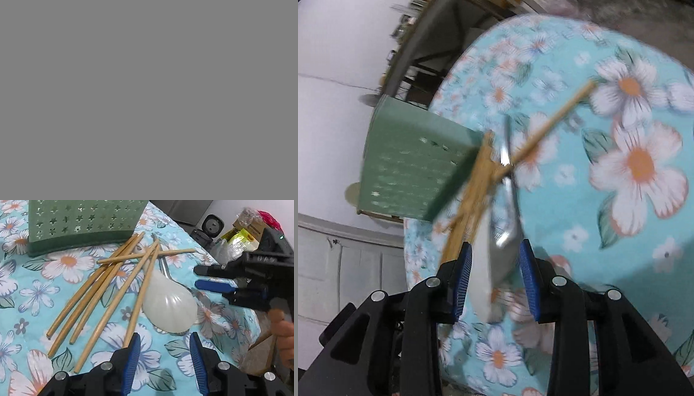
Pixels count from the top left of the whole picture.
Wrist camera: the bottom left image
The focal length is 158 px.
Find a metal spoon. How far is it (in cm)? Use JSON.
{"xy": [166, 265], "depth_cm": 25.6}
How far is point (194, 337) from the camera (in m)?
0.112
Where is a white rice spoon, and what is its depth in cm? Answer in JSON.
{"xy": [170, 304], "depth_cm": 18.4}
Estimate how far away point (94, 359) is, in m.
0.118
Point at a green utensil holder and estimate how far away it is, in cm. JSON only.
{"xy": [87, 204], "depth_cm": 15.4}
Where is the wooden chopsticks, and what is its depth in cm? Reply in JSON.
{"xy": [93, 294], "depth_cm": 15.8}
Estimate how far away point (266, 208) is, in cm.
144.7
